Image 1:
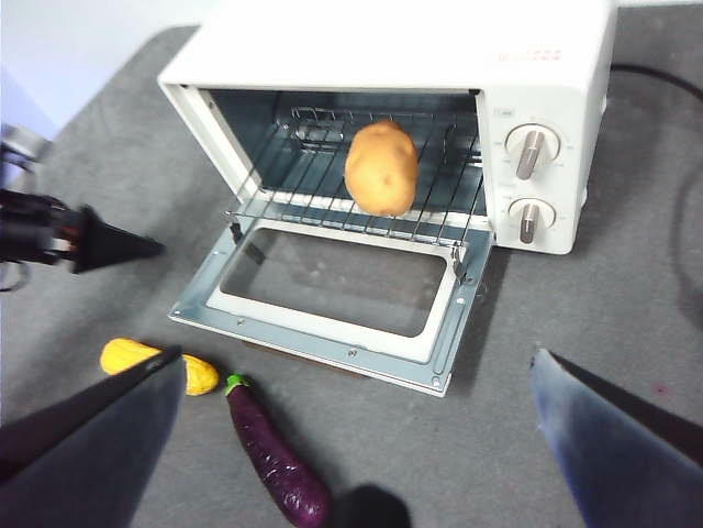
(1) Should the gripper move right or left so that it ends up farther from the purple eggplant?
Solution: Right.
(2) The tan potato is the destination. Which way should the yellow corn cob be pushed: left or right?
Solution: Right.
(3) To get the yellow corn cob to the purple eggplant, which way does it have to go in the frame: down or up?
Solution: Down.
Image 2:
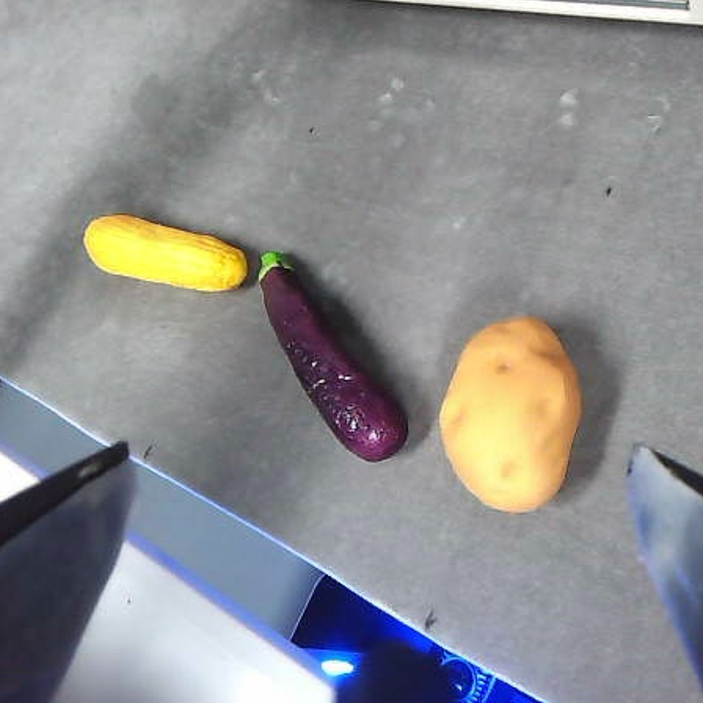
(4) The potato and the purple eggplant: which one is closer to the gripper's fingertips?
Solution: The potato.
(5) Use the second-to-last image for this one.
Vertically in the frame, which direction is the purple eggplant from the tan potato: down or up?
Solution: Down.
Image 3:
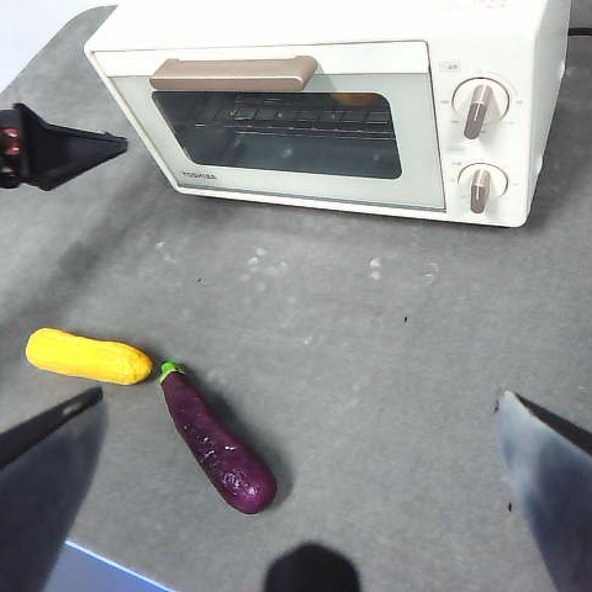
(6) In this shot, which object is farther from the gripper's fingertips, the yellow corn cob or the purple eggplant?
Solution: The yellow corn cob.
